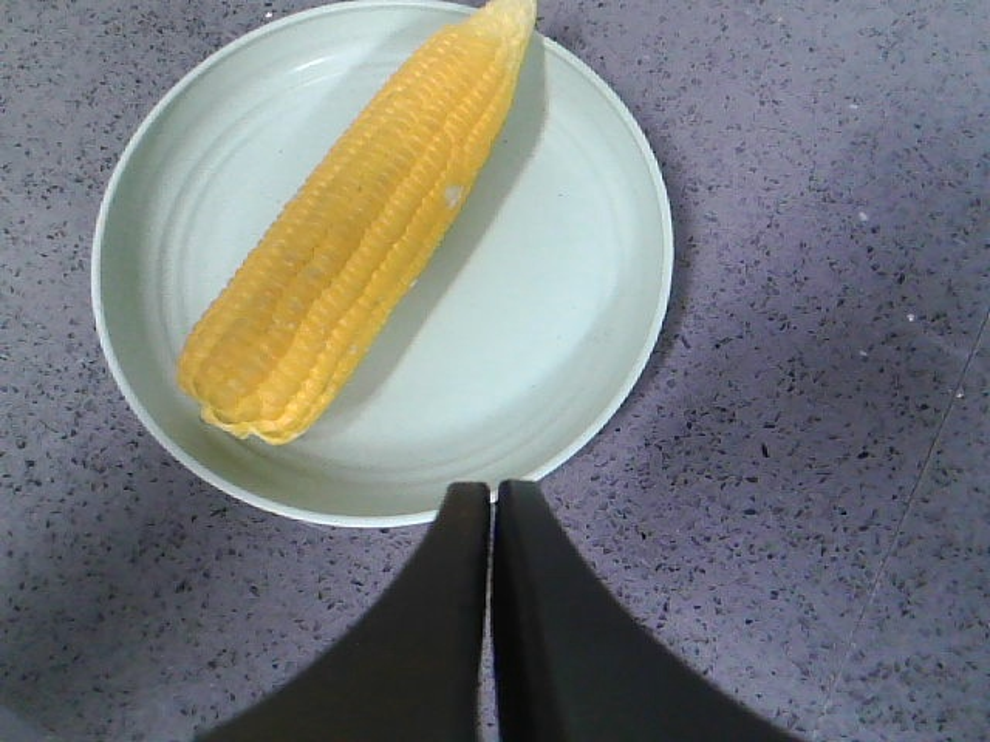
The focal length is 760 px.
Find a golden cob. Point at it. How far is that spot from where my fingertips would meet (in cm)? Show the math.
Where the fingertips would meet: at (495, 534), depth ≈ 12.0 cm
Golden cob: at (297, 317), depth ≈ 22.7 cm
Ahead = object depth − fingertip depth = 22.7 − 12.0 = 10.7 cm
Right of the fingertips ≈ -5.9 cm
Down from the fingertips ≈ -3.8 cm
Total distance = √(ahead² + right² + down²) = √(10.7² + (-5.9)² + (-3.8)²) = 12.8 cm
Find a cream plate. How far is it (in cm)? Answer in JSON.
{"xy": [520, 339], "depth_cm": 27.1}
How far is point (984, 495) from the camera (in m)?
0.261
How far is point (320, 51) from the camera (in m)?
0.295
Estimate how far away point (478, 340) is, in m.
0.271
